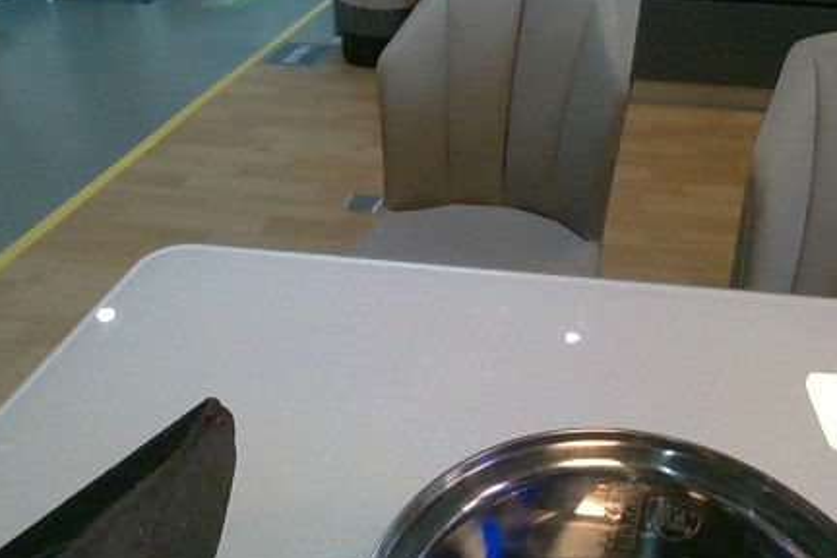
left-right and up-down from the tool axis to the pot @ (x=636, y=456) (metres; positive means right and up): (0.074, -0.214)
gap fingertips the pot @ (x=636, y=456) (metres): 0.317
